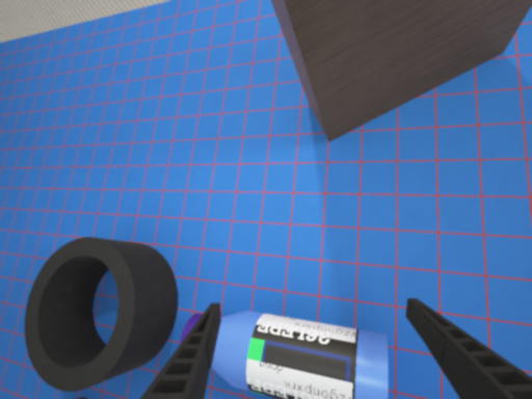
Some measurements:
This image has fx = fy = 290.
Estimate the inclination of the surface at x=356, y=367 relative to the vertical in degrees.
69

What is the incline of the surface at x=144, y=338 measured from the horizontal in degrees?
90

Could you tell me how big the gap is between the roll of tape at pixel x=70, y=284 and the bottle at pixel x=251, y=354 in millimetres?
31

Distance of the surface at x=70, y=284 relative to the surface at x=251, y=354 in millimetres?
173

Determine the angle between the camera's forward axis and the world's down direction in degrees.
24

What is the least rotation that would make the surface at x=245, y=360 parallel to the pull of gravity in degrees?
89

